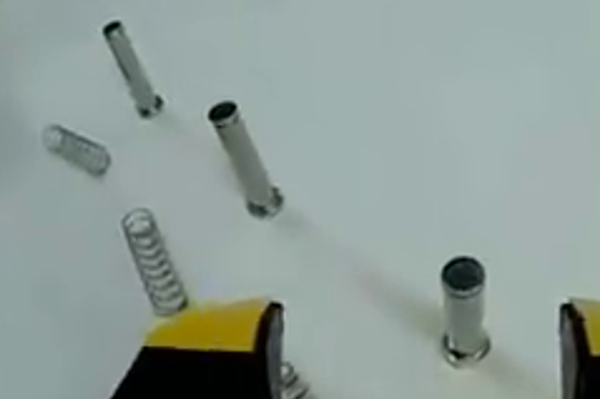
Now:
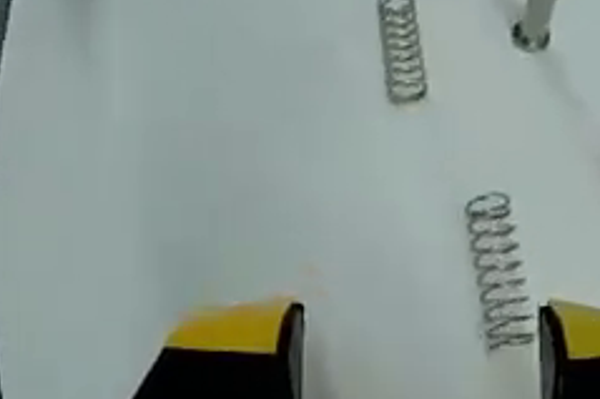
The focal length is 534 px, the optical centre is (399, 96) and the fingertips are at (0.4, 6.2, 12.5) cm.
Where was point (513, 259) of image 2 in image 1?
out of view
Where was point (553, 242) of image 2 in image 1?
[358, 376]
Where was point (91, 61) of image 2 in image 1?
out of view
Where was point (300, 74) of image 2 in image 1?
[85, 322]
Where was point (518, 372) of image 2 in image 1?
out of view
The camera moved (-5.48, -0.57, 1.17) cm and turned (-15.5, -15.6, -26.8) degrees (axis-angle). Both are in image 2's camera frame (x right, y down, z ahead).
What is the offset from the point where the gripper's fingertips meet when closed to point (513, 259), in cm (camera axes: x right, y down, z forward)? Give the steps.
In image 1: out of view, so can't triangulate
Depth ≈ 16.9 cm
Right of the camera ≈ 3.8 cm
Down from the camera ≈ 5.4 cm
Offset = (right, down, depth) - fingertips = (3.8, 5.4, 16.9) - (0.4, 6.2, 12.5) = (3.4, -0.8, 4.4) cm
If I closed now, would that point be between the fingertips? no
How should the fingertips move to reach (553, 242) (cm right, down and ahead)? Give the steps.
In image 1: (358, 376)
Lens distortion: too large to triangulate
Depth ≈ 17.2 cm
Right of the camera ≈ 5.2 cm
Down from the camera ≈ 5.0 cm
Offset = (right, down, depth) - fingertips = (5.2, 5.0, 17.2) - (0.4, 6.2, 12.5) = (4.8, -1.2, 4.7) cm
If I closed now, would that point be between the fingertips? no
